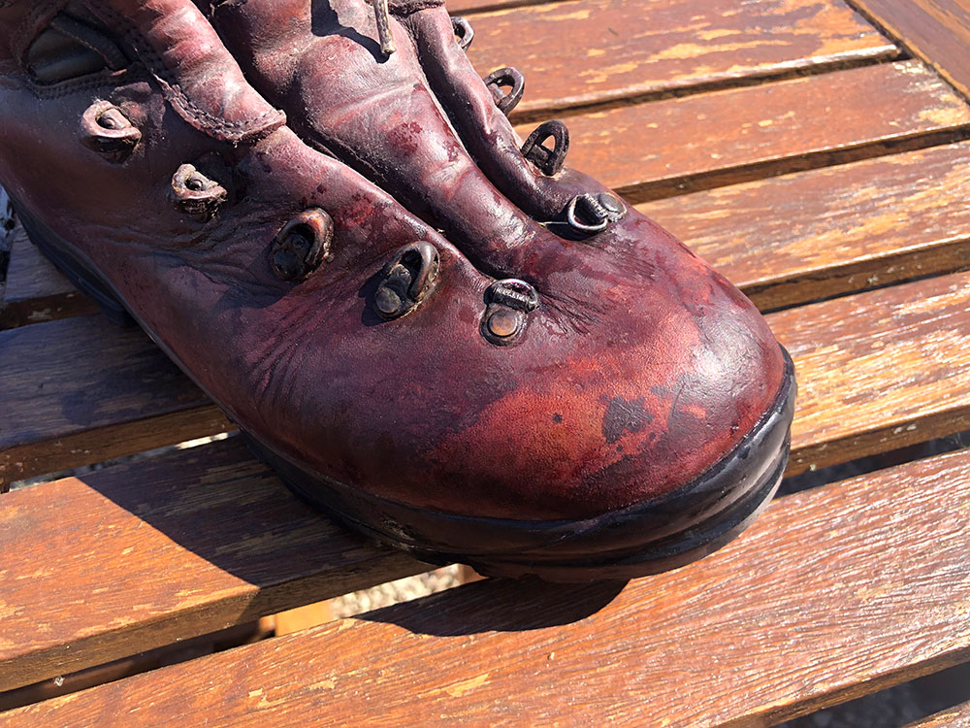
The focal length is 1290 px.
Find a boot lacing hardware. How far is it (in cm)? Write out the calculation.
Pixel: (507, 311)
Edges: (494, 344), (520, 281)
Span in the image = √((520 - 494)² + (344 - 281)²) = 68 px
Physical span ≈ 1.8 cm
Distance = focal length · physical span / span in the image = 1290 · 1.8 / 68 = 34.1 cm
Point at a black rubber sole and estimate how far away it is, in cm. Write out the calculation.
Pixel: (521, 543)
Edges: (32, 240), (725, 543)
Span in the image = √((725 - 32)² + (543 - 240)²) = 756 px
Physical span ≈ 20.3 cm
Distance = focal length · physical span / span in the image = 1290 · 20.3 / 756 = 34.6 cm
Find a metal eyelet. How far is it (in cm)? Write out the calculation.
Pixel: (406, 280)
Edges: (381, 316), (431, 244)
Span in the image = √((431 - 381)² + (316 - 244)²) = 88 px
Physical span ≈ 2.3 cm
Distance = focal length · physical span / span in the image = 1290 · 2.3 / 88 = 33.7 cm
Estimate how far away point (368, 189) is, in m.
0.34
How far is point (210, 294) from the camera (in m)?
0.36
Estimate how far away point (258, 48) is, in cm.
34.8
